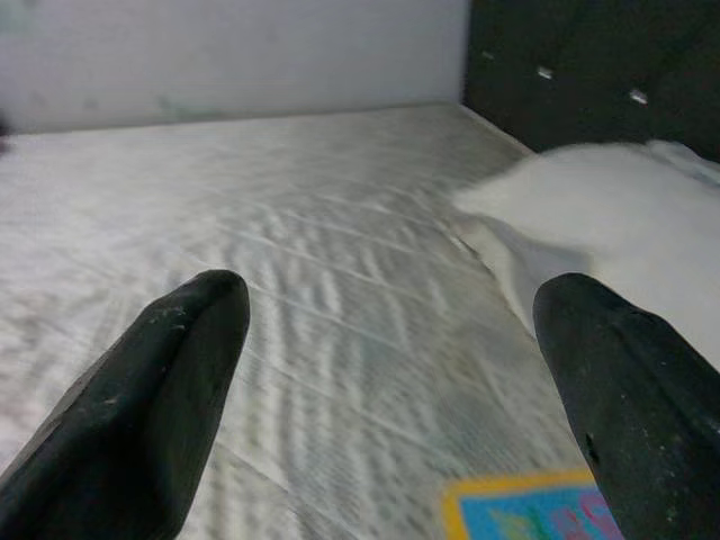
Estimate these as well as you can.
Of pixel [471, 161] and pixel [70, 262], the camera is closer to pixel [70, 262].
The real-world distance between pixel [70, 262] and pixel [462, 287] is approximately 55.0 cm.
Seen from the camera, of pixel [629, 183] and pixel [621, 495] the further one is pixel [629, 183].
